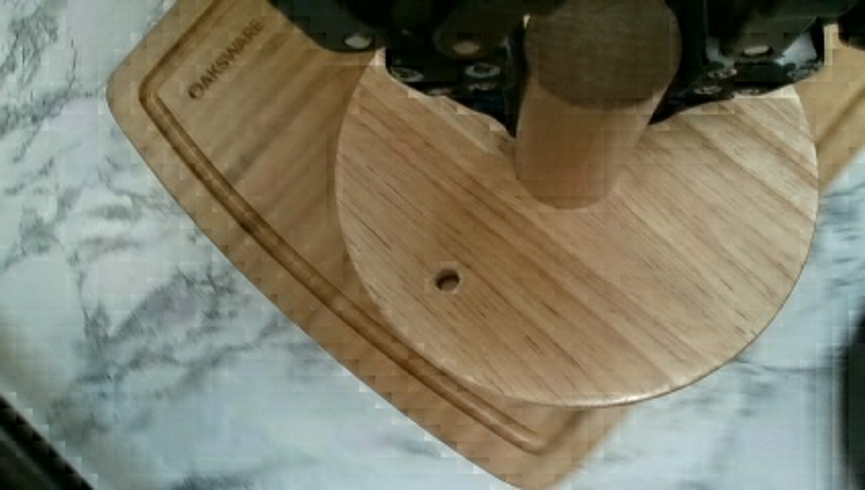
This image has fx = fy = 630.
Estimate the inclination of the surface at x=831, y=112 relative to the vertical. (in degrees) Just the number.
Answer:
88
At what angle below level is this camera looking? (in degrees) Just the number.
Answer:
84
